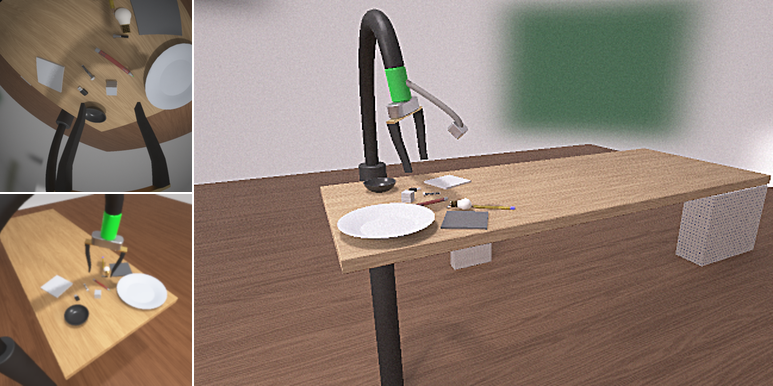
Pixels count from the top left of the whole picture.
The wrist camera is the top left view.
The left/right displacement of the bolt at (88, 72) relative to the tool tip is 4.6 centimeters to the left.
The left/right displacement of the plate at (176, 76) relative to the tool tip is 17.1 centimeters to the right.
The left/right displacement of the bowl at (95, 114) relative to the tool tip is 4.2 centimeters to the left.
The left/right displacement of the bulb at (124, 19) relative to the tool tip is 2.2 centimeters to the right.
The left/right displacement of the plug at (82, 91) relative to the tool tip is 7.0 centimeters to the left.
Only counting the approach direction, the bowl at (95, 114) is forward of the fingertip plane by 8.5 centimeters.
